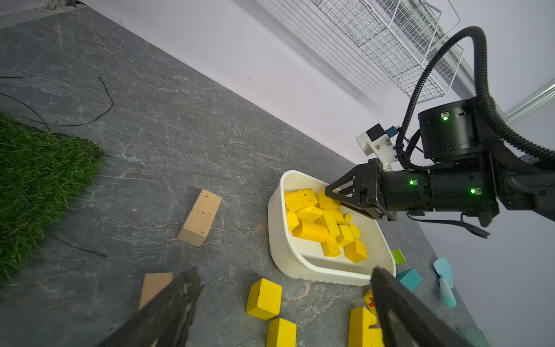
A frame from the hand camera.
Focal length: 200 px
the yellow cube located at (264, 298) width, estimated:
39 mm
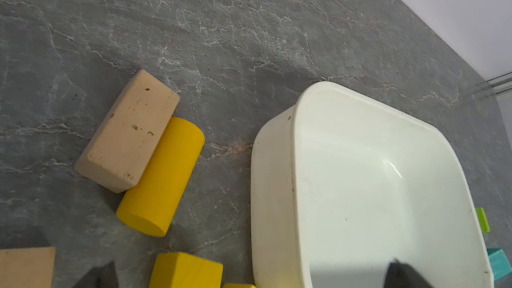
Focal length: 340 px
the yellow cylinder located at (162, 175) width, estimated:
25 mm
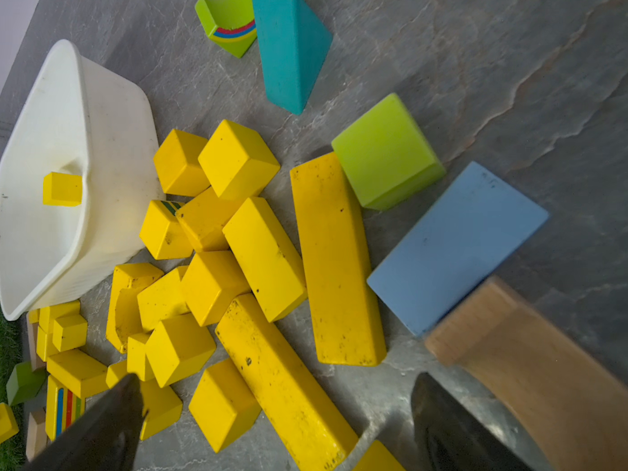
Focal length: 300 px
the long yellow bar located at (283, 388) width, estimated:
32 mm
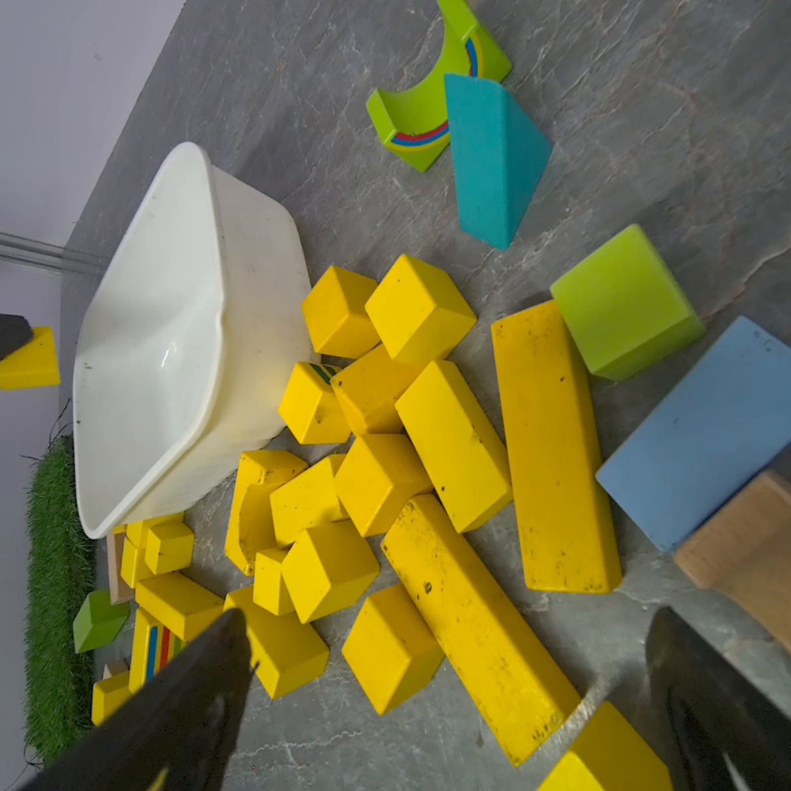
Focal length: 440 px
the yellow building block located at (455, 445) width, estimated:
33 mm
